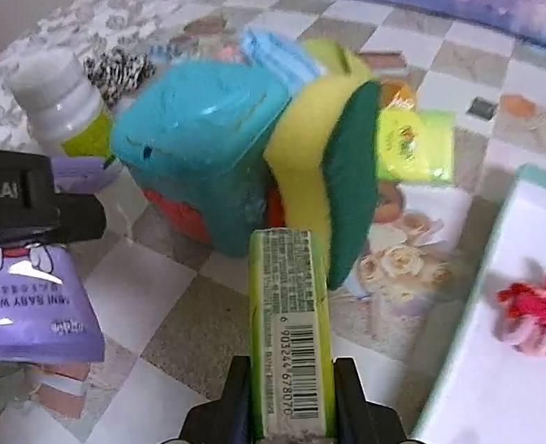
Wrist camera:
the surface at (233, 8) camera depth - 46.5 cm.
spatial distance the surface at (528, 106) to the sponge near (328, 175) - 23.9 cm.
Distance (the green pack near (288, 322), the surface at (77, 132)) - 23.0 cm.
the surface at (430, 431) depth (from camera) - 17.6 cm.
